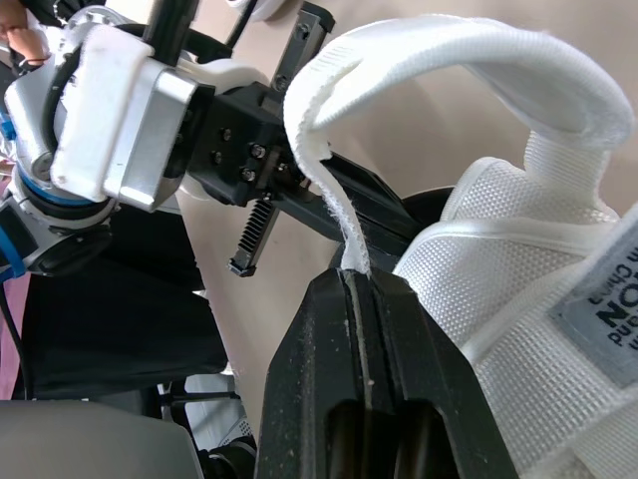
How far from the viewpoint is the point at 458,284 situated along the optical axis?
11.4 centimetres

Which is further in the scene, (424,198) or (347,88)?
(424,198)

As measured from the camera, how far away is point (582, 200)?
105 millimetres

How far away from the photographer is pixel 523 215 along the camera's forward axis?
11.3cm

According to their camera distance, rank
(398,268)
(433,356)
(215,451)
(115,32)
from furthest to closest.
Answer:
(215,451)
(398,268)
(115,32)
(433,356)

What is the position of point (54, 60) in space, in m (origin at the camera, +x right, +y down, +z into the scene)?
(-0.120, -0.083, 0.175)

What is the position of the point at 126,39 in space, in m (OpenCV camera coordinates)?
(-0.049, -0.052, 0.099)

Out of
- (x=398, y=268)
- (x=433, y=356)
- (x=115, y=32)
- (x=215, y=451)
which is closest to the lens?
(x=433, y=356)

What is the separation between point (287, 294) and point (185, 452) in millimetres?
159

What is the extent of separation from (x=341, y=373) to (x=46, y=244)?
301 millimetres

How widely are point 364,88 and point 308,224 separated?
9.5 cm

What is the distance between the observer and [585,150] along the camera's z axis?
0.101m

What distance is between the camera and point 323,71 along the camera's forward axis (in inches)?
3.05

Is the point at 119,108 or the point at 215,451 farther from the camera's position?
the point at 215,451

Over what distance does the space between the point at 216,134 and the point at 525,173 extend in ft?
0.359

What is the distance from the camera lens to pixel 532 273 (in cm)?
10.1

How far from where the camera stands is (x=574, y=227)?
0.331ft

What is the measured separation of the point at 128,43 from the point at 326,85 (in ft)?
0.191

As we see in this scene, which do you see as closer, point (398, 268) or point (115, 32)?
point (115, 32)

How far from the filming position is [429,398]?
2.23 inches

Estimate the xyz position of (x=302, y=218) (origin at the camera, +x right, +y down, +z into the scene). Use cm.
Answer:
(-0.7, -1.0, 16.4)

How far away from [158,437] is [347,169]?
0.806ft

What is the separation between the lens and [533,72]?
7.6 cm
